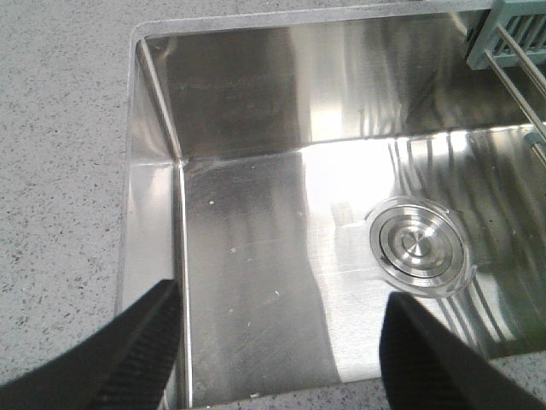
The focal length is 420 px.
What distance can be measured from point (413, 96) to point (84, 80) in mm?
389

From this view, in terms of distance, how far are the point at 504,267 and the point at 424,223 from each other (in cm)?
10.0

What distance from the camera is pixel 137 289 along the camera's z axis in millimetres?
286

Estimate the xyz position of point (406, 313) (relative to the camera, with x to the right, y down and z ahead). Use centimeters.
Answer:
(3.3, 3.0, 9.6)

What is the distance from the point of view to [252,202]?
521 millimetres

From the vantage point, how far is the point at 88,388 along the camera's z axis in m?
0.07

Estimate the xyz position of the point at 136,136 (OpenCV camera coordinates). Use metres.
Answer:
(-0.103, -0.039, 0.339)

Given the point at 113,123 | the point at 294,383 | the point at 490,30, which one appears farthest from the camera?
the point at 490,30

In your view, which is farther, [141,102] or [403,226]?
[403,226]

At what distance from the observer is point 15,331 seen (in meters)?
0.23

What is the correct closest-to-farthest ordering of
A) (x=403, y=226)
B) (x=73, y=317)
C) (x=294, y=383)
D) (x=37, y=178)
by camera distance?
(x=73, y=317)
(x=37, y=178)
(x=294, y=383)
(x=403, y=226)

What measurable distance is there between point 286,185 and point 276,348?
0.653 feet

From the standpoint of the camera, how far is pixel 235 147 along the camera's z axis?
0.55 metres

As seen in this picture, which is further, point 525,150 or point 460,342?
point 525,150

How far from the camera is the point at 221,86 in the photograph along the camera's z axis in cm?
46.5

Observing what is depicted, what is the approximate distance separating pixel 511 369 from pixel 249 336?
0.818 feet

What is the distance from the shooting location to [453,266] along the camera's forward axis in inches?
19.36

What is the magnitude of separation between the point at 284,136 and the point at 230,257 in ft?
0.58

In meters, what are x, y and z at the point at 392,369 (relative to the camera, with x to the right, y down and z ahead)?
(0.031, 0.044, 0.101)

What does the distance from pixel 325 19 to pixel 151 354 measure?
40.4 centimetres

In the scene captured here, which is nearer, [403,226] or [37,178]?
[37,178]

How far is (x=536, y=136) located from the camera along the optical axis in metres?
0.41

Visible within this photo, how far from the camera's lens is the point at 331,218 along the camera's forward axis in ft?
1.70
